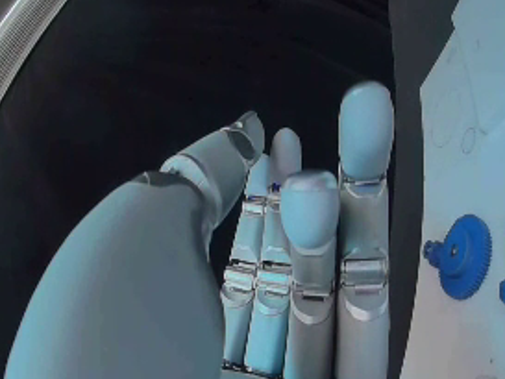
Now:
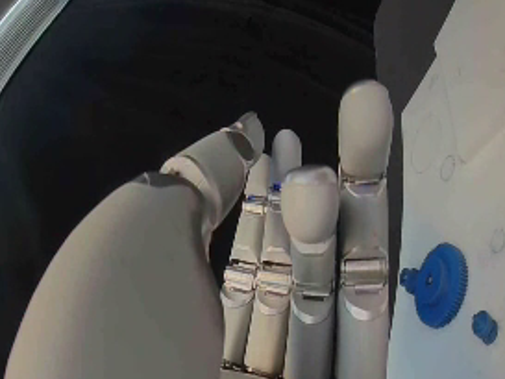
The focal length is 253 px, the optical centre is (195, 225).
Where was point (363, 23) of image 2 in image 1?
[375, 0]
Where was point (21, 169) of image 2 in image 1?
[33, 157]
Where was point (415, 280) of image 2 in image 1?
[439, 252]
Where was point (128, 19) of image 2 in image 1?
[137, 3]
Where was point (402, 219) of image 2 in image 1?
[423, 193]
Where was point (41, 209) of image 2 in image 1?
[55, 196]
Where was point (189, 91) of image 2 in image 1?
[202, 72]
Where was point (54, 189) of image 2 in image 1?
[67, 175]
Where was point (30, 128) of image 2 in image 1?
[41, 116]
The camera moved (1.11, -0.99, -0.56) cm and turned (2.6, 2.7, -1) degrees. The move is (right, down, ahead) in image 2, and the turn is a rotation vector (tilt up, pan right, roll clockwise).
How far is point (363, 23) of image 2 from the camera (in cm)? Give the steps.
Same point in image 1: (375, 0)
Lens distortion: too large to triangulate
Depth ≈ 82.3 cm
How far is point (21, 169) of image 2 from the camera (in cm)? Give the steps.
Same point in image 1: (33, 157)
Lens distortion: too large to triangulate
Depth ≈ 86.1 cm
